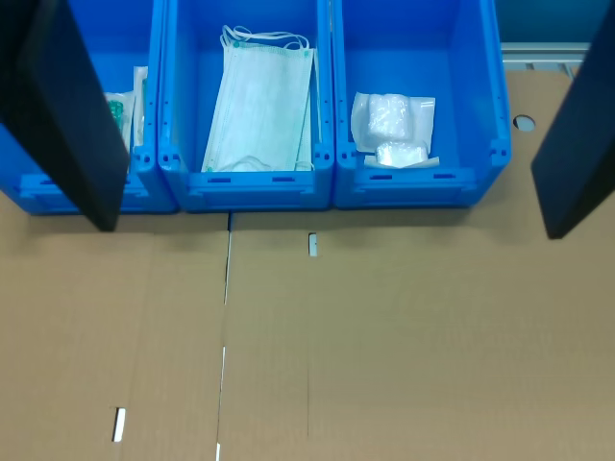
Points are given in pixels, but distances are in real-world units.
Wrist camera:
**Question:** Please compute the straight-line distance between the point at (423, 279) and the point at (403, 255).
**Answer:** approximately 1.2 inches

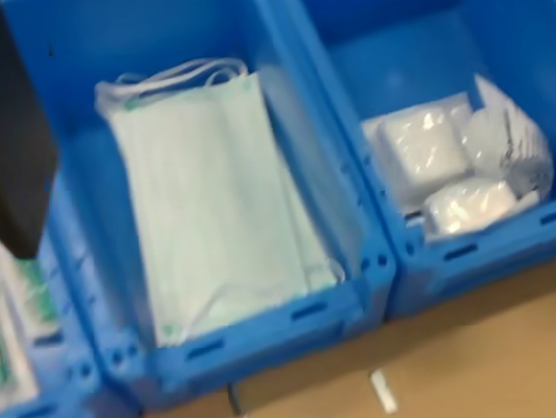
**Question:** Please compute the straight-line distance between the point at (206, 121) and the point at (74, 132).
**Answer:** approximately 3.4 inches

